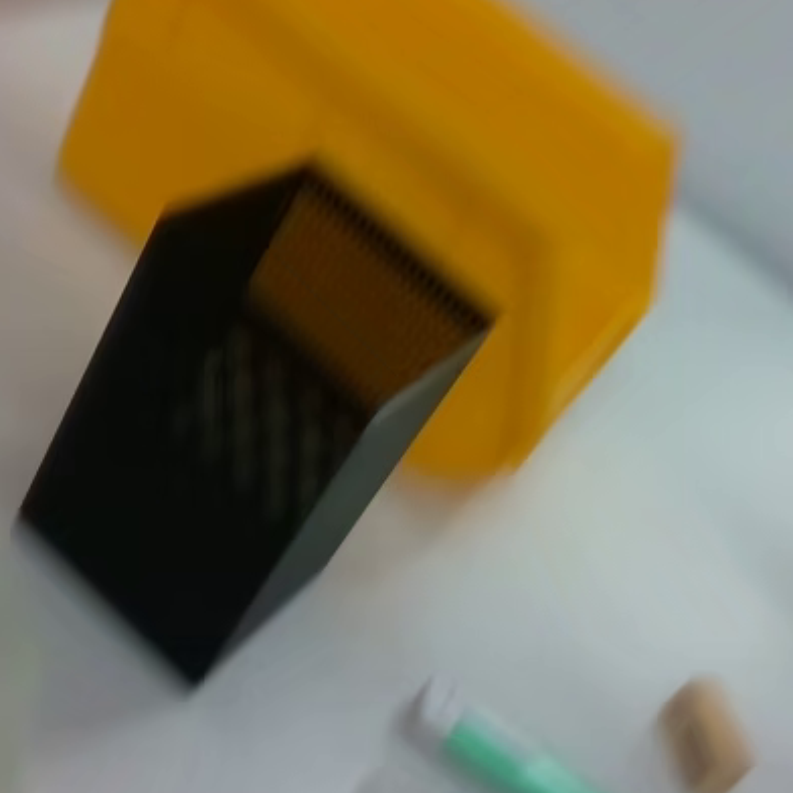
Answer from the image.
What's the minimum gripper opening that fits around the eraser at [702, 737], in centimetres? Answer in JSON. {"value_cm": 2.7}
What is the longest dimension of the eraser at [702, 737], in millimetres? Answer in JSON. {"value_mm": 40}
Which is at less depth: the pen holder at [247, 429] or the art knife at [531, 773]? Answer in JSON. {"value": "pen holder"}
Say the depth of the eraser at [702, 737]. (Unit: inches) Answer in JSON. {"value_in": 17.0}
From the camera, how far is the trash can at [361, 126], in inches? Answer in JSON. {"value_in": 16.6}
